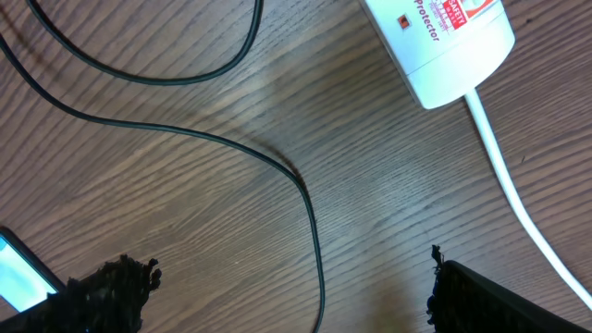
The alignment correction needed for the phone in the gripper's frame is eleven inches left and seven inches down.
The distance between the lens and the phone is thirteen inches.
